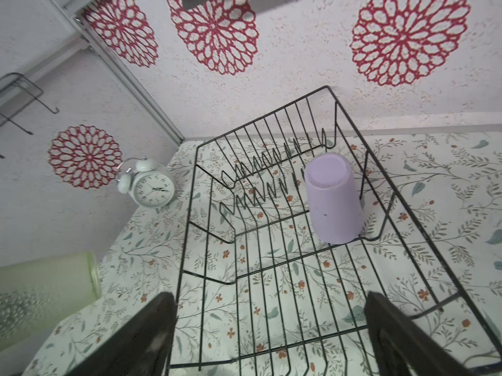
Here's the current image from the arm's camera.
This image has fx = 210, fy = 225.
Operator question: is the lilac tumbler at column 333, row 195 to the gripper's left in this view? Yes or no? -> No
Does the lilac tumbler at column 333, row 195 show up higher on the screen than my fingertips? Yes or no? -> Yes.
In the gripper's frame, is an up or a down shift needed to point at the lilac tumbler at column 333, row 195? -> Shift down.
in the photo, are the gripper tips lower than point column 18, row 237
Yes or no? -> Yes.
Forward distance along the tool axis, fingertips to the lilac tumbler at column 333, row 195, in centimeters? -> The lilac tumbler at column 333, row 195: 17.2 cm.
